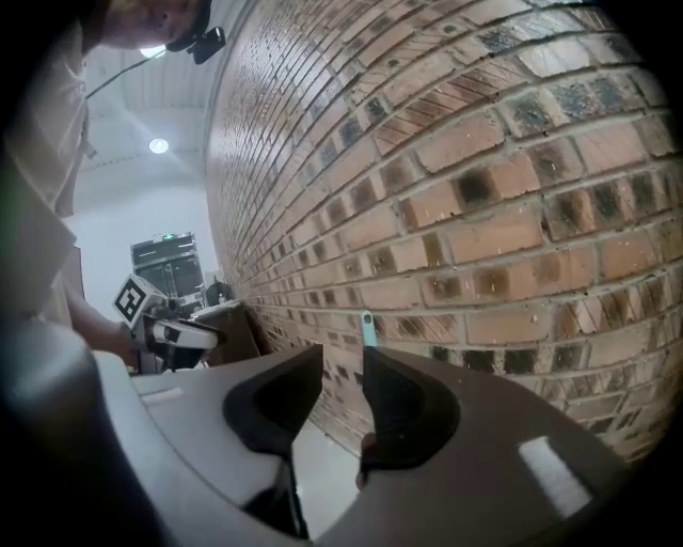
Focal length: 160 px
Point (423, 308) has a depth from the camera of 9.2 inches.
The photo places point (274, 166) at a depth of 17.9 inches.
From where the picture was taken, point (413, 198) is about 8.1 inches away.
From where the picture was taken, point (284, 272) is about 22.3 inches away.
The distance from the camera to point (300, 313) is 21.8 inches.
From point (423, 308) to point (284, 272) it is 18.7 inches.
